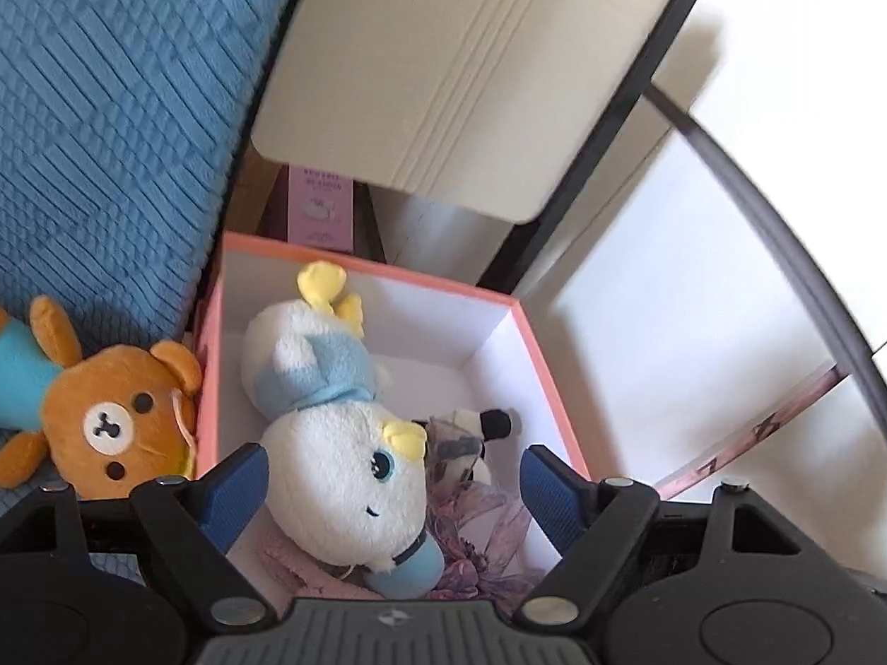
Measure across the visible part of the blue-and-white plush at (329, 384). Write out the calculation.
Physical size ≈ 26.4 cm
Edge pixels: (307, 265), (368, 586)
Apparent size = √((368 - 307)² + (586 - 265)²) = 327 px
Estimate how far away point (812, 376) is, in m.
0.330
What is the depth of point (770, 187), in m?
0.391
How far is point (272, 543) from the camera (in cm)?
38.4
